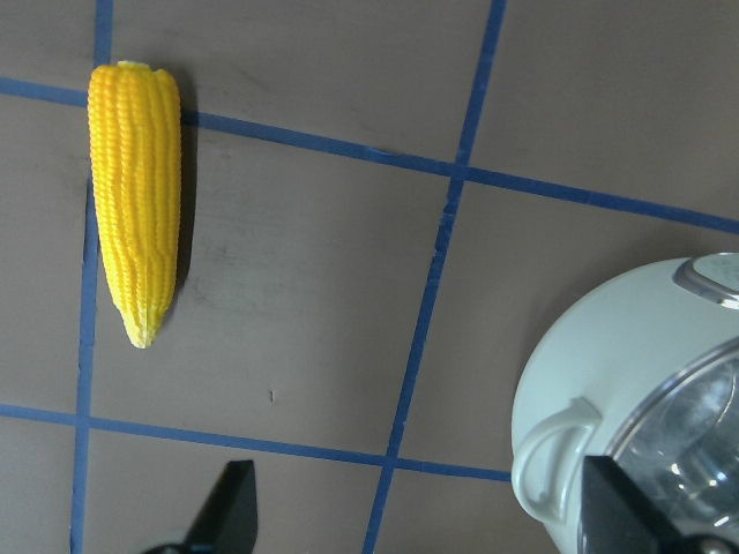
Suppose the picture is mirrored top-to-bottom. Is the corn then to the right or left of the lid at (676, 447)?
Left.

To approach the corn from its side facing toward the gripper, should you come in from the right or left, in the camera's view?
Right.

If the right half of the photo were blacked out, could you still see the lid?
No.

